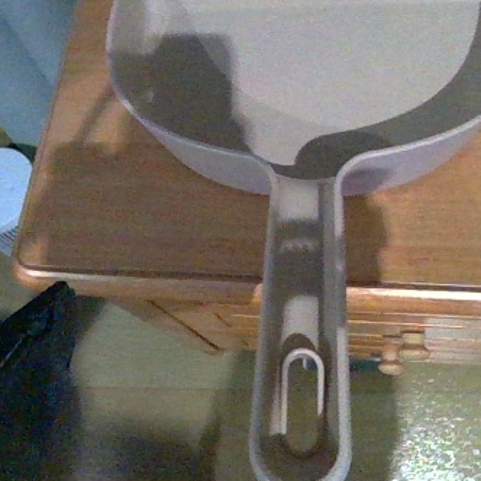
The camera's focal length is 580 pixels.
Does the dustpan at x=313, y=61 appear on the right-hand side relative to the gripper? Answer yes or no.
yes
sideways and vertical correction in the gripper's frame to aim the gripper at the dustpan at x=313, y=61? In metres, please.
0.026m right; 0.036m down.
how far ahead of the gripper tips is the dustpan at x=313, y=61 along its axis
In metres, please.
Approximately 0.250m.
